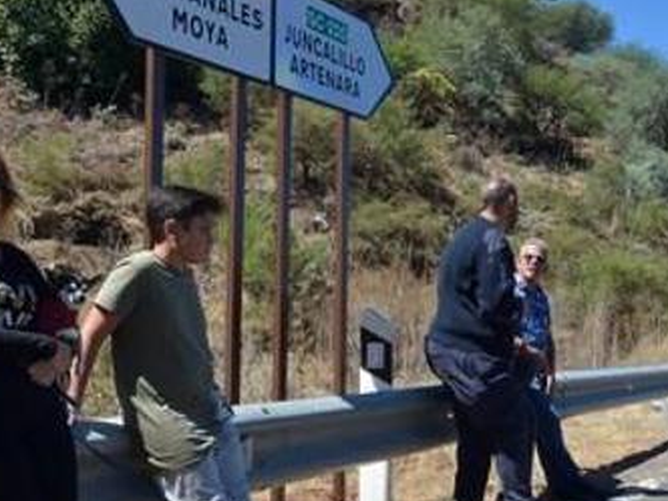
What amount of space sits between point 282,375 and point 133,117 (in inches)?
1018

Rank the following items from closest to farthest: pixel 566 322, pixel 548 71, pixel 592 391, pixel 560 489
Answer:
1. pixel 560 489
2. pixel 592 391
3. pixel 566 322
4. pixel 548 71

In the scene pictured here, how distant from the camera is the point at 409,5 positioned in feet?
182

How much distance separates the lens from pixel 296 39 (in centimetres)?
735

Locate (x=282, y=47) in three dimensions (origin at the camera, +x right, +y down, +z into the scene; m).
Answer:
(-0.28, -1.12, 7.18)

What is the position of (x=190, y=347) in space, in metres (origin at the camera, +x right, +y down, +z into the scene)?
(-0.52, 0.35, 4.72)

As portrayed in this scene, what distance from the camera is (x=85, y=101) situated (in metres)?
32.7

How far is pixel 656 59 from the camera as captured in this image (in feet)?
200

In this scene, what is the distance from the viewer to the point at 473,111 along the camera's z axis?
47.5m

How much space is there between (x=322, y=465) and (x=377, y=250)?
19860 millimetres

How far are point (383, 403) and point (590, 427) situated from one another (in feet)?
24.2

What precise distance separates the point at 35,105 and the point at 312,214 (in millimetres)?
7880

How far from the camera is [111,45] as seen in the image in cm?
3260

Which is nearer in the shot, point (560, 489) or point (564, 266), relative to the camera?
point (560, 489)

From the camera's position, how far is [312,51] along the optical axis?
7.52 m

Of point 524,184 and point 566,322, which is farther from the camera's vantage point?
point 524,184

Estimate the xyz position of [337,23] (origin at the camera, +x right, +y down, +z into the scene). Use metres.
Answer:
(0.02, -1.36, 7.78)

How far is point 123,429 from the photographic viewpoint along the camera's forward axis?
4864 millimetres

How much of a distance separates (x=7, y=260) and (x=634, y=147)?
49.1 m

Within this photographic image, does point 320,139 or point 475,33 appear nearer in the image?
point 320,139

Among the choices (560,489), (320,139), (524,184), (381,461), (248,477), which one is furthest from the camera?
(524,184)

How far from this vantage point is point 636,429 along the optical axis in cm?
1371

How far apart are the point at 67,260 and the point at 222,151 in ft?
30.5
